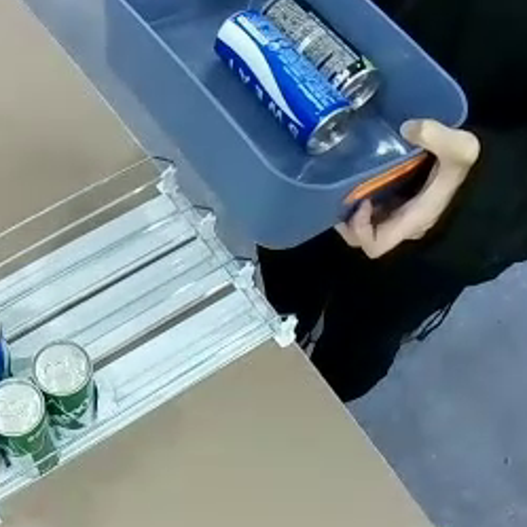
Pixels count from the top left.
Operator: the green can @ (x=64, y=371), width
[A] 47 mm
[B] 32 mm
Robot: [A] 47 mm
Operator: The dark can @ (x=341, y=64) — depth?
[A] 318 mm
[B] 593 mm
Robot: [B] 593 mm
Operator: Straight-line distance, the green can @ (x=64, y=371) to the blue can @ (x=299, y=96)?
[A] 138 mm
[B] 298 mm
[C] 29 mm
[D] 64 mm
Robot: [B] 298 mm
